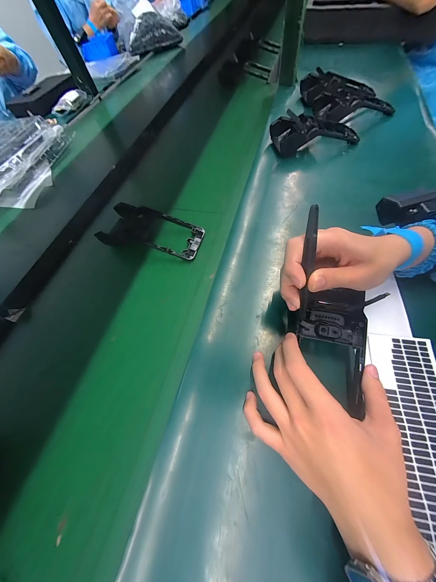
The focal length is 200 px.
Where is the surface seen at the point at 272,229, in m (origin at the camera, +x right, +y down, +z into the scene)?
(0.093, -0.106, 0.347)

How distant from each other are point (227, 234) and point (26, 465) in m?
0.404

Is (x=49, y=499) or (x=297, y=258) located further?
(x=49, y=499)

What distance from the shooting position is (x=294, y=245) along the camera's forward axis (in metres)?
0.195

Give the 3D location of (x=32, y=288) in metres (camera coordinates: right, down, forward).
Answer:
(-0.319, -0.004, 0.346)

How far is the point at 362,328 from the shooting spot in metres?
0.218

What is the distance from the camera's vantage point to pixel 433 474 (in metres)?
0.189

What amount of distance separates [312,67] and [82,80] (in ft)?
2.587

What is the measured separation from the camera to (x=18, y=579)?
18.5 centimetres

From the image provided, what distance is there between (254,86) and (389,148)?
471mm

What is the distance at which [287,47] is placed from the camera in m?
0.523

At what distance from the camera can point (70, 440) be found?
24.7 centimetres

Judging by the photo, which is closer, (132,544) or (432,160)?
(132,544)

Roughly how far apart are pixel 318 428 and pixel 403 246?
0.665 ft

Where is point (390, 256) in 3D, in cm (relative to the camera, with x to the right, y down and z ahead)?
(18.0, -3.6, 20.9)

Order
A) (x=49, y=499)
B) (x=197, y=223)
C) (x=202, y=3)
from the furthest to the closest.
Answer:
1. (x=202, y=3)
2. (x=197, y=223)
3. (x=49, y=499)

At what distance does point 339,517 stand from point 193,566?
13.1 cm

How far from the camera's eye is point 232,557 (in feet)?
0.580

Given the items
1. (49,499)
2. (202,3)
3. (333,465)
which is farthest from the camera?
(202,3)

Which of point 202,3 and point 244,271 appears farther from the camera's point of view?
point 202,3

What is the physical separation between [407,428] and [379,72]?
97.4 cm

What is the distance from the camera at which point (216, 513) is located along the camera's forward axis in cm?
18.7

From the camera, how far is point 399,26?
0.661m
